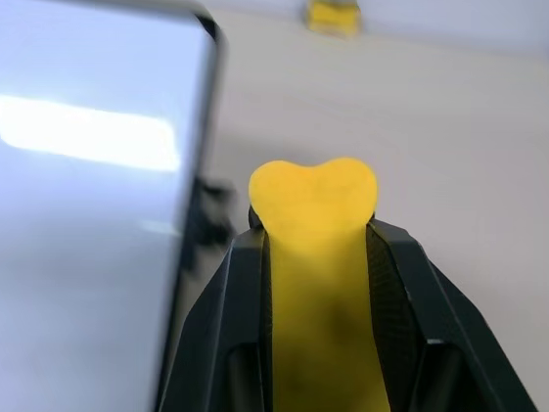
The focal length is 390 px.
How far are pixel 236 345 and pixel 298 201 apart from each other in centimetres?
4.3

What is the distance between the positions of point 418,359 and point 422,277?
1.5 cm

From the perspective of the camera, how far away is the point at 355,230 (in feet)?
0.307

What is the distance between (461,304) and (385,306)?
15 millimetres

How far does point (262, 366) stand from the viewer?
63 millimetres

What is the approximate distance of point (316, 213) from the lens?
0.094 m

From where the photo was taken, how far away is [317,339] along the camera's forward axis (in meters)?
0.087

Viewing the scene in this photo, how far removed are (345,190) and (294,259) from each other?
0.022 m

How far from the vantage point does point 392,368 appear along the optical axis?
73 mm

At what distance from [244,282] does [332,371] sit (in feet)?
0.110

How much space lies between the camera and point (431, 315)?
0.212ft

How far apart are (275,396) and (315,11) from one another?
1.412 feet

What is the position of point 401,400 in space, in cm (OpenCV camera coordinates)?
(2.3, 3.5, 6.9)

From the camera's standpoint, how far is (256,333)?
0.202ft

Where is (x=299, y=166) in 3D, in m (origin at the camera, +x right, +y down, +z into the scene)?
(0.007, -0.010, 0.100)

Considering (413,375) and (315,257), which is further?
(315,257)

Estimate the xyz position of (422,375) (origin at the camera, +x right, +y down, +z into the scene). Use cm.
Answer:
(2.5, 2.8, 6.4)

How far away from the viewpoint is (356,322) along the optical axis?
0.290 feet

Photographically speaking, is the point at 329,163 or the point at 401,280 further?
the point at 329,163

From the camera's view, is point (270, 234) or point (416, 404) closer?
point (416, 404)

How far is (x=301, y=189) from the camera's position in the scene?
0.097 metres
